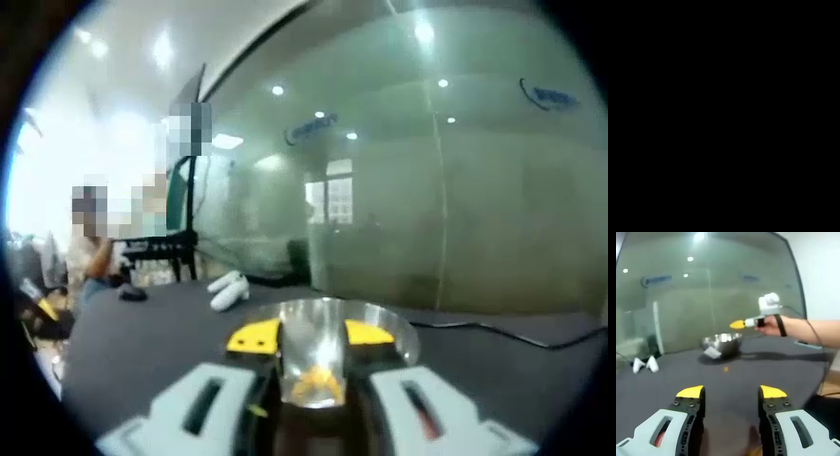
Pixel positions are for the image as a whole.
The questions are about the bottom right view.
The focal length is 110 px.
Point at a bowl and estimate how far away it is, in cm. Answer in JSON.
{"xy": [721, 345], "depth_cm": 40.3}
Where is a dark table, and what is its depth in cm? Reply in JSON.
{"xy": [781, 369], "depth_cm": 29.9}
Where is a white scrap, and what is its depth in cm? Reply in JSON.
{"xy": [711, 353], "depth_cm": 42.4}
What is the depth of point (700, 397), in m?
0.08
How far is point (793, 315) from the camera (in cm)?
131.5
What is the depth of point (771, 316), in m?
0.36
